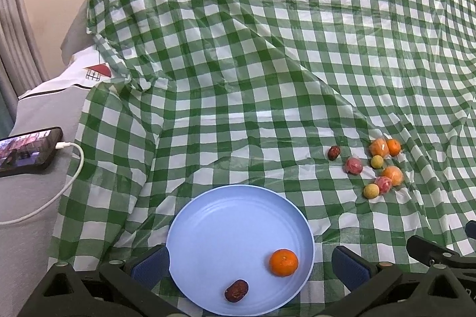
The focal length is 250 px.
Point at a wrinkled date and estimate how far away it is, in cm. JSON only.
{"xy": [234, 294], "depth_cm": 28.0}
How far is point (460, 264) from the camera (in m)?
0.11
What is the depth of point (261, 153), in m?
0.46
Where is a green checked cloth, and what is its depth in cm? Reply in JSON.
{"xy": [249, 69], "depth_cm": 51.3}
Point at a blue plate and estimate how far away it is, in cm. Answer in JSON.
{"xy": [223, 238], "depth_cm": 34.5}
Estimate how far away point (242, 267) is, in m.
0.32
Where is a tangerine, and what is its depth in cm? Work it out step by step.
Pixel: (283, 260)
Endpoints: (269, 262), (298, 262)
Size in pixels = 298 - 269 = 29 px
True size ~ 3.7 cm
Depth = focal length * true size / size in pixels = 250 * 3.7 / 29 = 31.9 cm
